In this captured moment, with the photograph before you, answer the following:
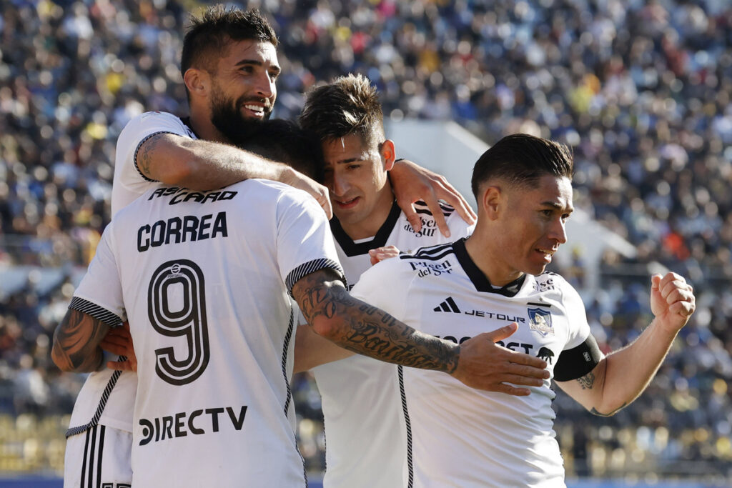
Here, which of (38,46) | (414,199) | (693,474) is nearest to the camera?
(414,199)

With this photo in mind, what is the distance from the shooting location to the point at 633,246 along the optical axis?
40.1 metres

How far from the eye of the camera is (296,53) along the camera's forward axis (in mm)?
41437

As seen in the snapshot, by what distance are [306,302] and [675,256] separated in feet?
105

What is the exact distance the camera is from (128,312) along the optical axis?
292 inches

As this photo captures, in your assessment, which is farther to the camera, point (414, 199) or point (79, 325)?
point (414, 199)

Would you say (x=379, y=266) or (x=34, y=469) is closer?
(x=379, y=266)

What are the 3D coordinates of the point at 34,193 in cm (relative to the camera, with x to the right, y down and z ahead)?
(-477, -72, 3033)

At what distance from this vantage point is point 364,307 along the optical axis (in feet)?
22.4

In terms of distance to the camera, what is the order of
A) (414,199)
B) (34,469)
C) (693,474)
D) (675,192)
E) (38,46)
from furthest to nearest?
1. (675,192)
2. (38,46)
3. (693,474)
4. (34,469)
5. (414,199)

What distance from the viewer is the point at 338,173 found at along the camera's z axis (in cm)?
950

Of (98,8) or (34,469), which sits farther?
(98,8)

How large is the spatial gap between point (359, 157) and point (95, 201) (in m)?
21.7

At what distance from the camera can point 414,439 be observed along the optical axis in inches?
304

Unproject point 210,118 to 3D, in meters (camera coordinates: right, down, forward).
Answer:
(-0.65, -0.53, 8.87)

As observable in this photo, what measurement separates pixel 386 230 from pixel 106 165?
22754mm

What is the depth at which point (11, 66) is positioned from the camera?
3431cm

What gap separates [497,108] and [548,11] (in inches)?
290

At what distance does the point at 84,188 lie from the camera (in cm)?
3122

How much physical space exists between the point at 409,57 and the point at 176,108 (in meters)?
10.7

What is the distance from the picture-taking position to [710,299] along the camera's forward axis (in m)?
35.2

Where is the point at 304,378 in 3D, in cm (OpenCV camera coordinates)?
(-83, 182, 2859)

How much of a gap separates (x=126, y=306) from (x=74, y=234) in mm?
22333
